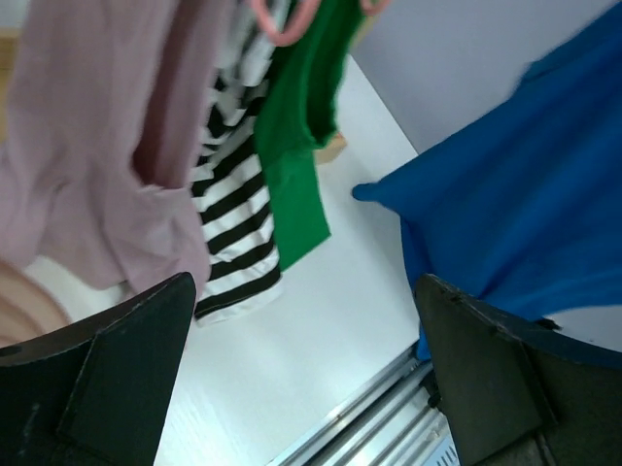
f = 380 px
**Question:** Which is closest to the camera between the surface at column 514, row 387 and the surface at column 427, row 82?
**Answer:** The surface at column 514, row 387

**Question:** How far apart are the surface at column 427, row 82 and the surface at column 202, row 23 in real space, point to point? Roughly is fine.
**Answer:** 0.73 meters

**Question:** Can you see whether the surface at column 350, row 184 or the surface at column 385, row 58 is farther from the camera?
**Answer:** The surface at column 385, row 58

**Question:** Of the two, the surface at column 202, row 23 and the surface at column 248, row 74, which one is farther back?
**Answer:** The surface at column 248, row 74

